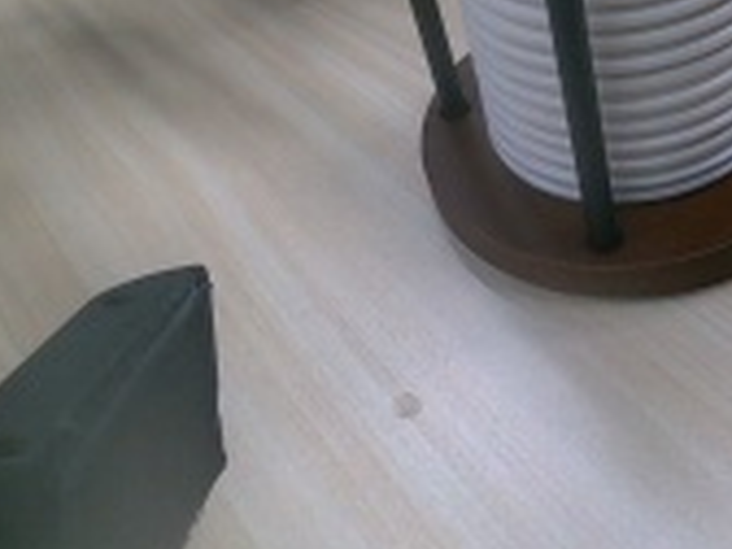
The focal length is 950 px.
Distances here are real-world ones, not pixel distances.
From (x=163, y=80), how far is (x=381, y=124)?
0.290 ft

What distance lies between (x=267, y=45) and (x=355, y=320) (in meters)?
0.13

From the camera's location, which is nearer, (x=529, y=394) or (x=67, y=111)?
(x=529, y=394)

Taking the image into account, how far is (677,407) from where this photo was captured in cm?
18.9

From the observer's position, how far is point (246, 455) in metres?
0.21

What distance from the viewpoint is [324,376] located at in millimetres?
221

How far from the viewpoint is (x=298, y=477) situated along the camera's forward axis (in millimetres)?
206

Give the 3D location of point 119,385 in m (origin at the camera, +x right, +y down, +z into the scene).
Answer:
(-0.019, 0.009, 0.076)

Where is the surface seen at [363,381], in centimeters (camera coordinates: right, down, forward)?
(0.0, 2.4, 21.8)

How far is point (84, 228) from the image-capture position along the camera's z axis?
283 mm

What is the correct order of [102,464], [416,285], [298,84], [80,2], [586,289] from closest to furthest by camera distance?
[102,464] < [586,289] < [416,285] < [298,84] < [80,2]

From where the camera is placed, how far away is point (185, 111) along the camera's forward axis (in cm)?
30.7

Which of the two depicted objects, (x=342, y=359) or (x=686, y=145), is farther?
(x=342, y=359)

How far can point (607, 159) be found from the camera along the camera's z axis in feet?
0.66

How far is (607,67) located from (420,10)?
59 millimetres

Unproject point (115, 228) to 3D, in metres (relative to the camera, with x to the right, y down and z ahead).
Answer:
(-0.070, -0.013, 0.279)

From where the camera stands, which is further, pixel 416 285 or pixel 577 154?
pixel 416 285

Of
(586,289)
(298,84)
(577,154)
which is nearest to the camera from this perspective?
(577,154)

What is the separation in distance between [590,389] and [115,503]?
5.51 inches

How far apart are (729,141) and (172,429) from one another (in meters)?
0.16

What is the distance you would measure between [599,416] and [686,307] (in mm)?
33

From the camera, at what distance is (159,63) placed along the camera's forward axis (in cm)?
33.0

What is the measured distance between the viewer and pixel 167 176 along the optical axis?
28.8 centimetres
